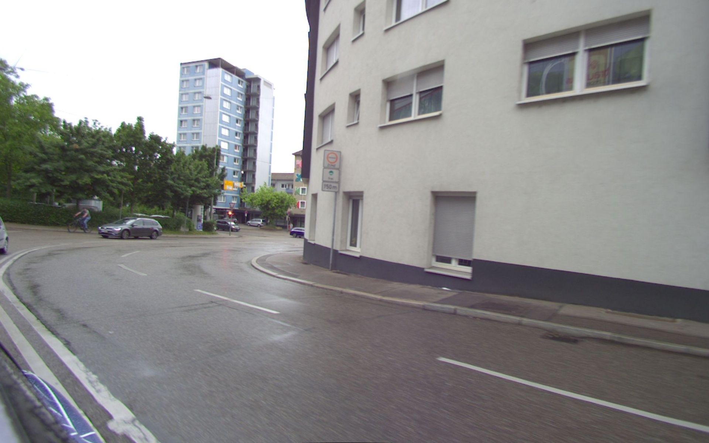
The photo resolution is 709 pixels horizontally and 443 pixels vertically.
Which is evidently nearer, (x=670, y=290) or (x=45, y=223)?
(x=670, y=290)

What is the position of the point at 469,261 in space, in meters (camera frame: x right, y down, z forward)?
(3.10, 1.02, 9.47)

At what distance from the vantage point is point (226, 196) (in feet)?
259

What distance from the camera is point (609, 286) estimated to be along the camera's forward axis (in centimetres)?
692

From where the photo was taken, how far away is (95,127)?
103ft

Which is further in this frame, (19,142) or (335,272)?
(19,142)

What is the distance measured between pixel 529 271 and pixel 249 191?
66607 mm

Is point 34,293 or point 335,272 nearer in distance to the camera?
point 34,293

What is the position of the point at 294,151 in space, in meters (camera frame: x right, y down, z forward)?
(-11.44, -14.05, 77.27)

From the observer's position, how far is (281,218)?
77.6 metres

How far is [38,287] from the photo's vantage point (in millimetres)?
7787

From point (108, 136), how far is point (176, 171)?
7149 millimetres

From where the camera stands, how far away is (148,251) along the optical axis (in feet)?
55.7

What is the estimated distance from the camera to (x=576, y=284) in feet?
23.8

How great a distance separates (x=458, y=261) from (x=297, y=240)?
3513 cm

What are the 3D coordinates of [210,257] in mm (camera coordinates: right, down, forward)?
(-6381, 1647, 16945)

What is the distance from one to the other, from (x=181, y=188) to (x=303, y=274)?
31579 mm

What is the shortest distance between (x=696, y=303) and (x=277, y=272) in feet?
33.2

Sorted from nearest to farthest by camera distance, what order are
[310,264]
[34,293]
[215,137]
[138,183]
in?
[34,293] < [310,264] < [138,183] < [215,137]

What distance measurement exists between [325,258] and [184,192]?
29786 mm

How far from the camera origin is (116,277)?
368 inches

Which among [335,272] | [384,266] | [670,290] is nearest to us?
[670,290]

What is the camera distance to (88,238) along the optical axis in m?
22.5
